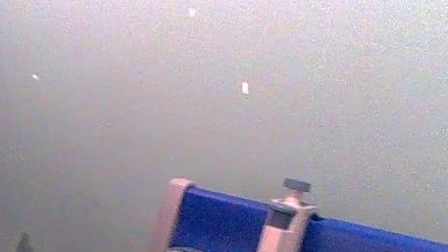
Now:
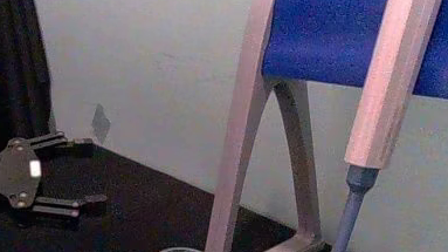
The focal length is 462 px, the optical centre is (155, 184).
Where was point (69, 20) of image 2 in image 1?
[5, 152]
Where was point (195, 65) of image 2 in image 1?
[118, 216]
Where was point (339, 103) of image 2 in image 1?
out of view
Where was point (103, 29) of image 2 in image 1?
[36, 167]
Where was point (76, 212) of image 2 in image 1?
out of view
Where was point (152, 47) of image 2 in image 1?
[80, 193]
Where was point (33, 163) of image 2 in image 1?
out of view
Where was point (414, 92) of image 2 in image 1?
out of view
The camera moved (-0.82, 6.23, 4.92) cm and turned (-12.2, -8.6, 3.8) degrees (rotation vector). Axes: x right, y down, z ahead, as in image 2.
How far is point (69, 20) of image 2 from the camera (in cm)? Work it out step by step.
Same point in image 1: (5, 152)
Lens distortion: small
Without the rotation = (5, 152) rotated by (12.2, 8.6, -3.8) degrees = (70, 61)
Shift in y = 61 - 20 = 41 px
Pixels from centre = 61 - 184 = -123 px
Depth = (focal length * move down - pixels from centre * move ahead) / shift = (462 * 6.23 - (-123) * 4.92) / 41 = (2878.26 - (-605.16)) / 41 = 3483.42 / 41 = 85.0 cm
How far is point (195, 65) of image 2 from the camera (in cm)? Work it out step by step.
Same point in image 1: (118, 216)
Lens distortion: small
Without the rotation = (118, 216) rotated by (12.2, 8.6, -3.8) degrees = (187, 117)
Shift in y = 117 - 65 = 52 px
Pixels from centre = 117 - 184 = -67 px
Depth = (focal length * move down - pixels from centre * move ahead) / shift = (462 * 6.23 - (-67) * 4.92) / 52 = (2878.26 - (-329.64)) / 52 = 3207.9 / 52 = 61.7 cm
